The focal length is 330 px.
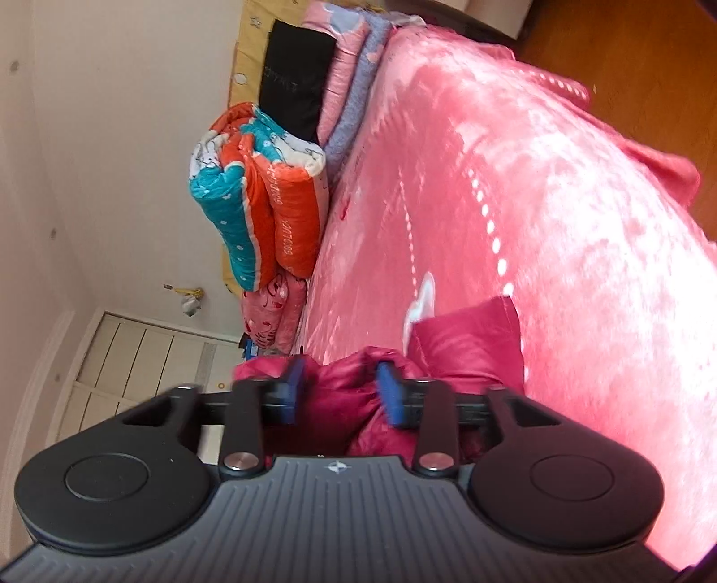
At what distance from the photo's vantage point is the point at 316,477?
57 mm

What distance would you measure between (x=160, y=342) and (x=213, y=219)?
2.07 m

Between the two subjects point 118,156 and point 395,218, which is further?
point 118,156

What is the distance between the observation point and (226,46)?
1.05 meters

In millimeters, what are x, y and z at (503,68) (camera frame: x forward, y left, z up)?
(332, -203, 293)

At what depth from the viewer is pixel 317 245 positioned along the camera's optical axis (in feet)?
3.94

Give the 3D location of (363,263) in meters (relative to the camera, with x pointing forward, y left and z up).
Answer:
(0.587, -0.025, 0.049)

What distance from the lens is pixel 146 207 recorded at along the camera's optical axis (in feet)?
5.54

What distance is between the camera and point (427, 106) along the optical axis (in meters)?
0.37

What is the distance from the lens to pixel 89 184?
59.59 inches

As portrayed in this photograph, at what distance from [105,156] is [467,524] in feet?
6.86

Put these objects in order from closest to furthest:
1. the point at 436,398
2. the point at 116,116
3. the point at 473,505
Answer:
1. the point at 473,505
2. the point at 436,398
3. the point at 116,116

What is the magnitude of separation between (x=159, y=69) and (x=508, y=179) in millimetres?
1608

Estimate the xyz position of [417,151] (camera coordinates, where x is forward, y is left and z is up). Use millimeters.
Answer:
(388, -86, 175)

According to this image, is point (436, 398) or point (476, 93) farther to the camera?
point (476, 93)

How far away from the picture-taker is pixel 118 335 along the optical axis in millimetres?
2434

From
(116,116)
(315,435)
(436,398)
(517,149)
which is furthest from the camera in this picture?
(116,116)

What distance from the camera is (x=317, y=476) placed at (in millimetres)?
58

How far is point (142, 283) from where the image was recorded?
2.20 m

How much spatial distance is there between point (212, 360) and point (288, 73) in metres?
2.33

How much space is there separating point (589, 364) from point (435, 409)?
0.09 m

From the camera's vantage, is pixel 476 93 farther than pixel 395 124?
No

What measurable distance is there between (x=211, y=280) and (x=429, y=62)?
207.2 centimetres
